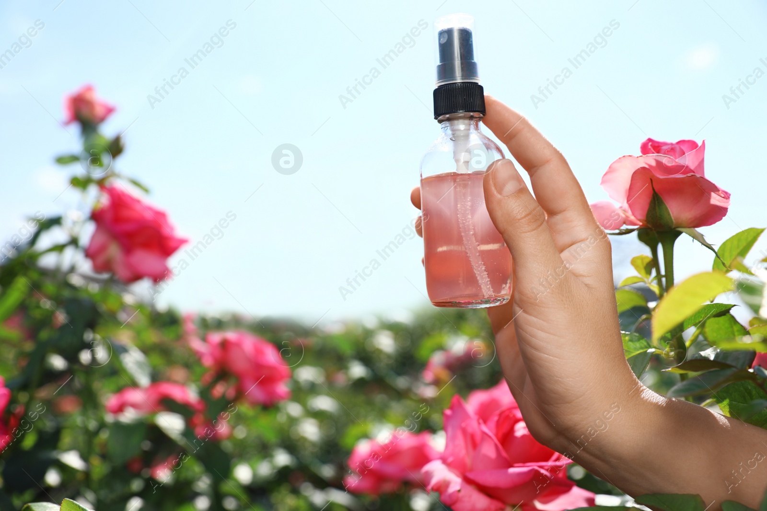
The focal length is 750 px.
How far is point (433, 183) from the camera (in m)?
0.384
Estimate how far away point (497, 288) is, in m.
0.370
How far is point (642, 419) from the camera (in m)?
0.307
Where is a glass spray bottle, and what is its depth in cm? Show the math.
Position in the image: (459, 185)
Endpoints: (452, 15), (466, 306)
Apparent size = sqrt((466 - 452)^2 + (306 - 15)^2) = 291 px
Actual size ≈ 14.6 cm
Distance = focal length * actual size / apparent size = 750 * 14.6 / 291 = 37.6 cm
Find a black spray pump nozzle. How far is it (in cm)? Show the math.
Position in the image: (456, 68)
Endpoints: (454, 15), (459, 112)
Apparent size = sqrt((459 - 454)^2 + (112 - 15)^2) = 97 px
Actual size ≈ 4.9 cm
Distance = focal length * actual size / apparent size = 750 * 4.9 / 97 = 37.9 cm
